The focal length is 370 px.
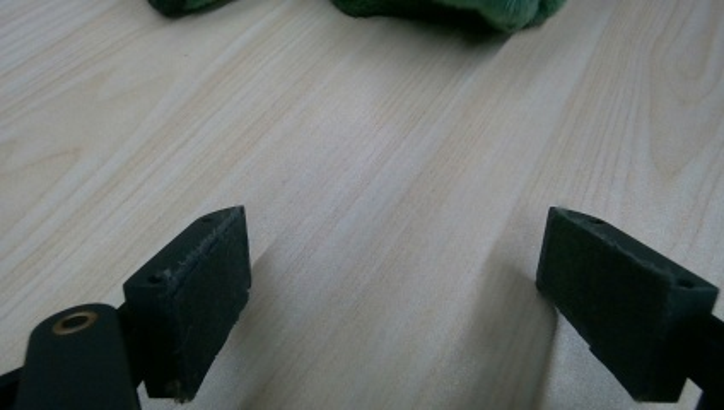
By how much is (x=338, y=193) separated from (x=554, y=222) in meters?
0.061

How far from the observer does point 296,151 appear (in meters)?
0.124

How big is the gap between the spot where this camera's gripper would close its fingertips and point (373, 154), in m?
0.027

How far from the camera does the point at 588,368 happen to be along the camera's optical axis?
93mm

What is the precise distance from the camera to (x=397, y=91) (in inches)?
5.39

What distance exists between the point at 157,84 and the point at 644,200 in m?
0.173

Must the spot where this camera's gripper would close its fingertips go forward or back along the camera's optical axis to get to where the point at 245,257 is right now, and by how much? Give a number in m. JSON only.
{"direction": "back", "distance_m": 0.026}

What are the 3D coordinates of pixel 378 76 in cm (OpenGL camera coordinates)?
(0.6, 4.9, -14.1)

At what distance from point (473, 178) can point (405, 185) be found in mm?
22

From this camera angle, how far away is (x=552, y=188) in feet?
0.385

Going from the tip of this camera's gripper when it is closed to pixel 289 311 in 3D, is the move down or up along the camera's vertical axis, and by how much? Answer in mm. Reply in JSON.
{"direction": "down", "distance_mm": 21}

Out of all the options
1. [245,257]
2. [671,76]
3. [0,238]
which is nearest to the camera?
[245,257]

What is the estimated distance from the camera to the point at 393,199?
0.116 m

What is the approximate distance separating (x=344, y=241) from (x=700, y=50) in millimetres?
163

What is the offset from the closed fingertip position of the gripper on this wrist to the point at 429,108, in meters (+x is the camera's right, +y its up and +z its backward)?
(0.015, 0.042, -0.020)

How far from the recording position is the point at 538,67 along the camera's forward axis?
0.469ft

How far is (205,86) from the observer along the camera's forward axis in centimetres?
13.8

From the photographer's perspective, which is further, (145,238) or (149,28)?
(149,28)

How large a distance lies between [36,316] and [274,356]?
0.066 metres

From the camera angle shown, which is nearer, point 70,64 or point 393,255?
point 393,255

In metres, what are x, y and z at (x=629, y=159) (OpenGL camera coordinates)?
(0.089, 0.015, -0.123)

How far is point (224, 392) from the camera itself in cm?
9.1

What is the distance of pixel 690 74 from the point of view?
14.1 centimetres

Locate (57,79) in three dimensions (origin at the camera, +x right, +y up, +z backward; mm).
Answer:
(-116, 48, -140)

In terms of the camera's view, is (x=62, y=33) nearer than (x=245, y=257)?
No

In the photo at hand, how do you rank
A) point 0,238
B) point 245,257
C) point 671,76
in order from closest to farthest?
point 245,257, point 0,238, point 671,76

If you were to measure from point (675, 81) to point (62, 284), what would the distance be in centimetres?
21.8
